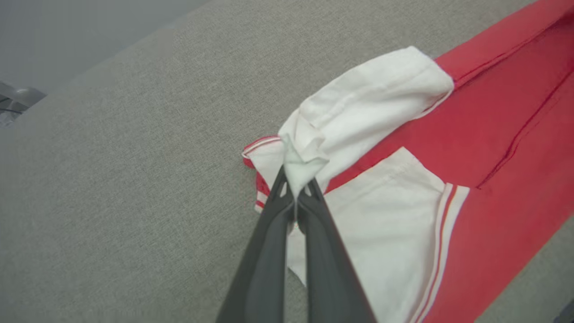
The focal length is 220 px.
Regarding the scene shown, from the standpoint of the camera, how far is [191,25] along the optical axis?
0.268 meters

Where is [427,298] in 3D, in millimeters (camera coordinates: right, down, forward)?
(104, 108, 157)

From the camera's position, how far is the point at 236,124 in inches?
8.21

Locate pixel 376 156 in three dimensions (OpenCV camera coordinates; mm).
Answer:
(75, 3, 185)

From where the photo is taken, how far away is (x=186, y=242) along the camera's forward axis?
17.9 cm

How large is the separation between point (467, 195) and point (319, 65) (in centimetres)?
17.6

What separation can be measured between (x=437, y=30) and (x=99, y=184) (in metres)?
0.376

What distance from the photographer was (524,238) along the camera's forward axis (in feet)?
0.547

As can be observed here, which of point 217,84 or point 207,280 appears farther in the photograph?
point 217,84

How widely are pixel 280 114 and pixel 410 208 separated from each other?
0.136m

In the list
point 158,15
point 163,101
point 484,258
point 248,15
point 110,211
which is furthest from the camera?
point 158,15

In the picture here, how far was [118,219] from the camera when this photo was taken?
0.623ft

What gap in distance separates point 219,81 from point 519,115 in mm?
292

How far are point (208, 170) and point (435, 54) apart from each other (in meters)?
0.251

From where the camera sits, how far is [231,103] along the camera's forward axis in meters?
0.216

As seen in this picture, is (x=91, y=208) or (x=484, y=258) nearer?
(x=484, y=258)

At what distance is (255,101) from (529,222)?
259 mm

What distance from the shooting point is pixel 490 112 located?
0.196 m

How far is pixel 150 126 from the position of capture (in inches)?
8.52

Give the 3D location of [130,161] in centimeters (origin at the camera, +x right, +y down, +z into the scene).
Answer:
(-15.0, 0.8, 20.6)

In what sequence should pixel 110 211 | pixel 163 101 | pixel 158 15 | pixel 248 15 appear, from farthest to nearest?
pixel 158 15
pixel 248 15
pixel 163 101
pixel 110 211

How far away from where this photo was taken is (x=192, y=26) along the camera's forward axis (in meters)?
0.267

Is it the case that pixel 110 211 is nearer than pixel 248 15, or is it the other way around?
pixel 110 211
